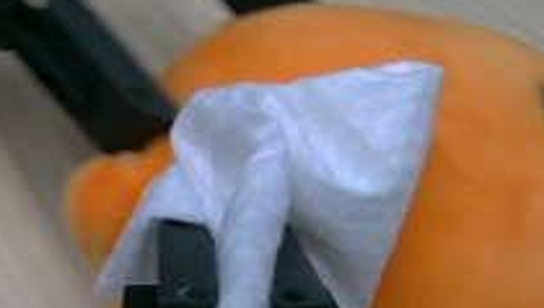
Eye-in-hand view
Can you measure the crumpled white wipe at (288,179) to the spot at (156,231)?
[A] 2.3 centimetres
[B] 1.1 centimetres
[C] 0.5 centimetres
=> A
Give the depth of the spot at (208,76) relative to the camera.
[A] 22.4 centimetres
[B] 12.6 centimetres
=> B
how about the crumpled white wipe at (288,179), is it farther than 6.8 centimetres from the camera
[A] No
[B] Yes
=> B
What's the camera depth reading for the spot at (317,223)?
[A] 13.6 centimetres
[B] 9.5 centimetres
=> B
Tell me: the spot at (89,122) or the spot at (156,231), which is nearer the camera?
[A] the spot at (156,231)
[B] the spot at (89,122)
=> A
What depth does the camera see the spot at (262,179) at?
[A] 5.1 centimetres
[B] 15.4 centimetres
[C] 8.9 centimetres
=> C
Give me the depth of the spot at (110,208).
[A] 2.6 centimetres
[B] 1.3 centimetres
[C] 5.2 centimetres
[D] 10.3 centimetres
=> D
